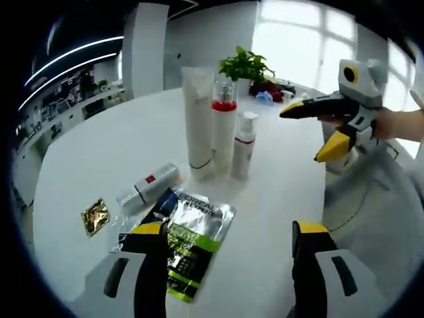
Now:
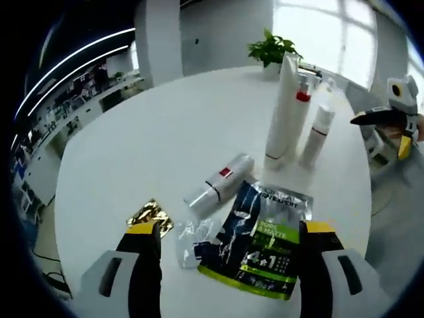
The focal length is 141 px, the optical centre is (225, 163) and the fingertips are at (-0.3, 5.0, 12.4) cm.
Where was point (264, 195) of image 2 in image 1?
[182, 201]
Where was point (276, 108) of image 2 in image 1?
[185, 119]
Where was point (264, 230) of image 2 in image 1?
[175, 233]
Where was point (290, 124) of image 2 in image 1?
[208, 135]
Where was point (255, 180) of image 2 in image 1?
[179, 187]
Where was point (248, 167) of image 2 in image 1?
[173, 176]
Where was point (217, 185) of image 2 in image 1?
[141, 189]
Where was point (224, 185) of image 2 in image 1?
[146, 189]
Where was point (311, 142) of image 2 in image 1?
[236, 152]
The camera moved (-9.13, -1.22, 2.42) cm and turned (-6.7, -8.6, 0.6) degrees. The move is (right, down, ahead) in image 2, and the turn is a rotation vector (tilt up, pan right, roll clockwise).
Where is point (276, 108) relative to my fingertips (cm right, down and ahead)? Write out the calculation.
In image 1: (185, 119)
Lens distortion: too large to triangulate
Estimated depth ≈ 15.6 cm
Right of the camera ≈ 6.3 cm
Down from the camera ≈ -6.7 cm
From the fingertips = (right, down, depth) - fingertips = (6.3, -6.7, 15.6) - (-0.3, 5.0, 12.4) = (6.6, -11.7, 3.2) cm
Is that point where the fingertips would close? no
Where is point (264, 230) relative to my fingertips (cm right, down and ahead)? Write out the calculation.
In image 1: (175, 233)
Lens distortion: too large to triangulate
Estimated depth ≈ 16.1 cm
Right of the camera ≈ 4.9 cm
Down from the camera ≈ 8.6 cm
From the fingertips = (right, down, depth) - fingertips = (4.9, 8.6, 16.1) - (-0.3, 5.0, 12.4) = (5.2, 3.6, 3.7) cm
Is that point where the fingertips would close? no
